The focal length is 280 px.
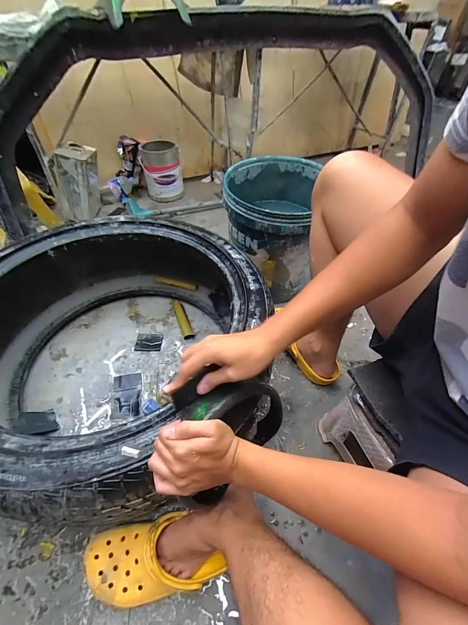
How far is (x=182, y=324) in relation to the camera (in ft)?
2.63

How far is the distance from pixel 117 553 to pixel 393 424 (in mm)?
490

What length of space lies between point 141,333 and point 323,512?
26.21 inches

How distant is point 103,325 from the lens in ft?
2.70

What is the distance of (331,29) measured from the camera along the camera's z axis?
1.01m

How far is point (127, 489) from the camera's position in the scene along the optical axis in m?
0.35

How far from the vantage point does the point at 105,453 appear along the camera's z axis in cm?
35.2

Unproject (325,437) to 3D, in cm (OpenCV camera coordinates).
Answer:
(20.3, 28.6, 60.9)

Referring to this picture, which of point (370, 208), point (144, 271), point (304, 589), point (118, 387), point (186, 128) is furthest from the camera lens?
point (186, 128)

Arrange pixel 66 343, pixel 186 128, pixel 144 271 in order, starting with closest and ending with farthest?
1. pixel 66 343
2. pixel 144 271
3. pixel 186 128

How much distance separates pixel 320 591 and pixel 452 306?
0.31 meters

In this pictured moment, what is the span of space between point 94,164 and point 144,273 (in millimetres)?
573

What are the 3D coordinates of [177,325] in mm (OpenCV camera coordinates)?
(-172, 47, 832)

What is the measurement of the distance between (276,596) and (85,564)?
355 mm

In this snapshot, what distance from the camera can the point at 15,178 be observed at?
91.1 cm

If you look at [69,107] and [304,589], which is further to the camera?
[69,107]

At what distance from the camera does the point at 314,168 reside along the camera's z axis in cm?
82.5

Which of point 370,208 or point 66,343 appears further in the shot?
point 66,343

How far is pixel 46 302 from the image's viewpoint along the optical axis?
2.661 feet

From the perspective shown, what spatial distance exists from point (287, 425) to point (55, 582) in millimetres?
505

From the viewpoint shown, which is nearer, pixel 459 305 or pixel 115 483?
pixel 459 305

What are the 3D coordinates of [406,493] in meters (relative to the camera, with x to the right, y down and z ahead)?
(0.147, 0.157, 0.229)

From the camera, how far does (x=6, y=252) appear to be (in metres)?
0.64
